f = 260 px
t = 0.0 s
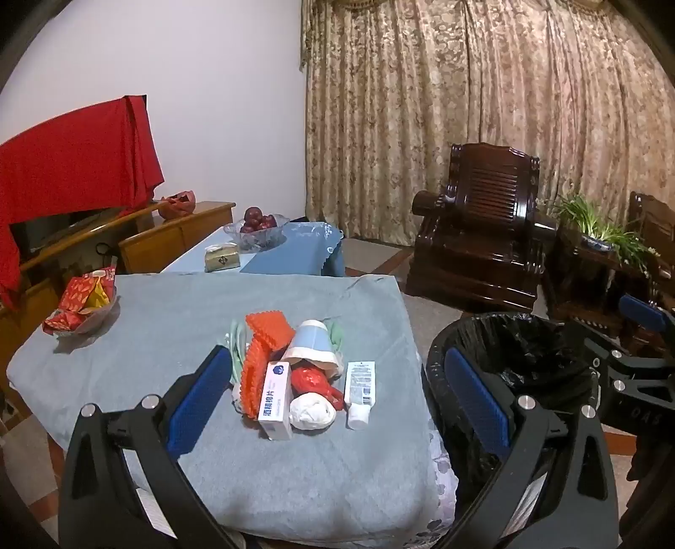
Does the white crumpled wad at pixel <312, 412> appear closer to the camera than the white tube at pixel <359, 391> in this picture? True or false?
True.
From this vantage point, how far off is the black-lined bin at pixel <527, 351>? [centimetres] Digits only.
44.8
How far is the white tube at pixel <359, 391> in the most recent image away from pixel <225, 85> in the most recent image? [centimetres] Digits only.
236.7
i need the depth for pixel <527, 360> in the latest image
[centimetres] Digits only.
44.6
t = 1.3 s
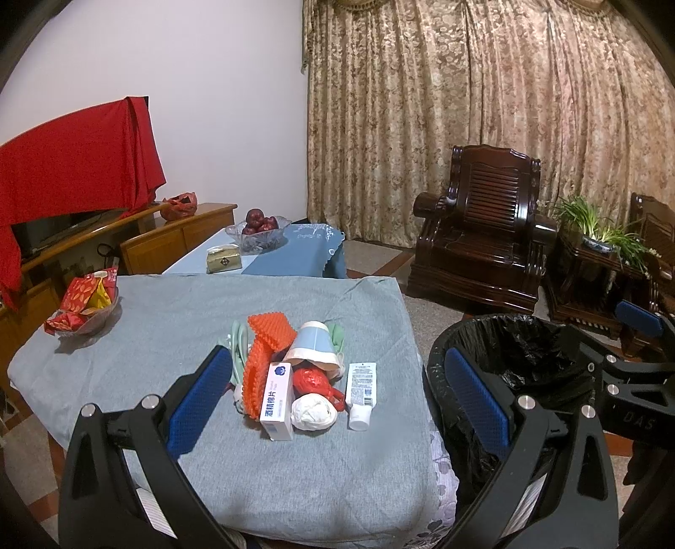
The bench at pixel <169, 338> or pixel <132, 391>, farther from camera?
bench at pixel <169, 338>
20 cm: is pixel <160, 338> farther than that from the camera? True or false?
True.
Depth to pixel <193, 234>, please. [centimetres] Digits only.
140.3
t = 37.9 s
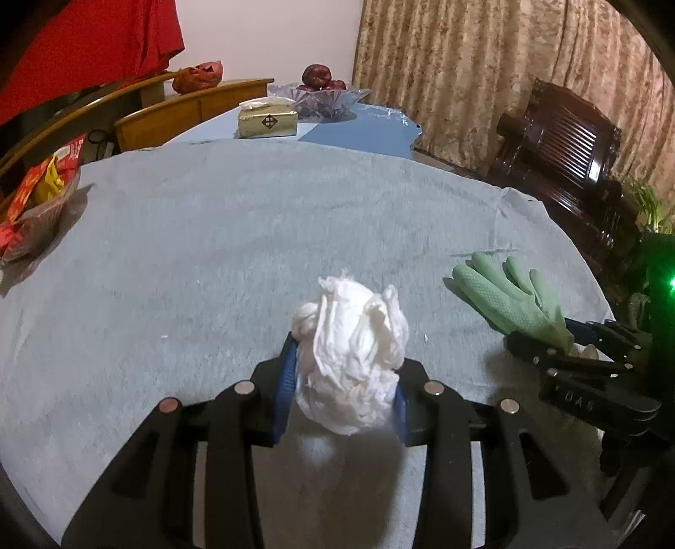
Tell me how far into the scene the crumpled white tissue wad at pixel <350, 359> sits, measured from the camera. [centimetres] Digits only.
8.6
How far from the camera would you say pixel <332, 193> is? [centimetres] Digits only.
29.8
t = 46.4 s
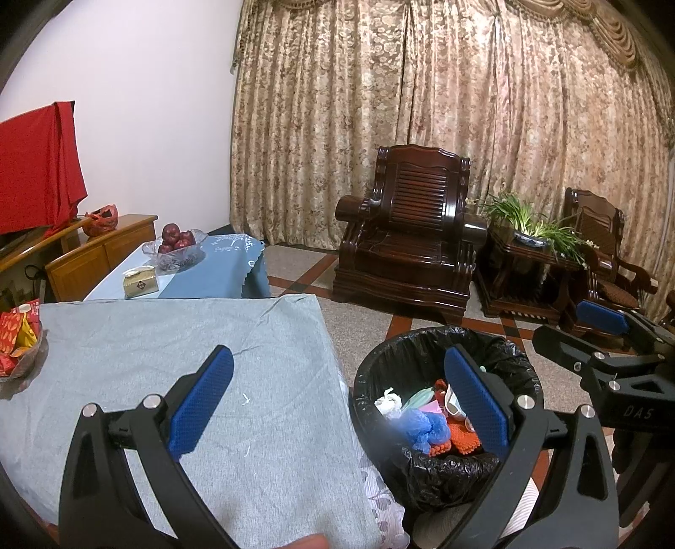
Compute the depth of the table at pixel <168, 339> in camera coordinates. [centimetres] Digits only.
47.8
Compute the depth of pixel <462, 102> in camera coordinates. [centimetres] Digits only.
155.0
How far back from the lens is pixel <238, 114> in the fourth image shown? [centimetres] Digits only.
218.7
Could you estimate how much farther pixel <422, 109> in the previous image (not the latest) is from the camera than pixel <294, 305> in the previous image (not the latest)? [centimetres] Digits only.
158.5
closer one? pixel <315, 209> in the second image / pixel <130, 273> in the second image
pixel <130, 273> in the second image
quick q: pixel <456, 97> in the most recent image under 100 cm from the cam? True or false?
False.
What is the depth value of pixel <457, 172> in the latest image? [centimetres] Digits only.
166.1
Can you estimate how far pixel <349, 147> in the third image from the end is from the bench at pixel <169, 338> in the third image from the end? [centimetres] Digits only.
237.4
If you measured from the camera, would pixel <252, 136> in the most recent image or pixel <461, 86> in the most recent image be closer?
pixel <461, 86> in the most recent image
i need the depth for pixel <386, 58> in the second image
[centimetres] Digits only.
176.4
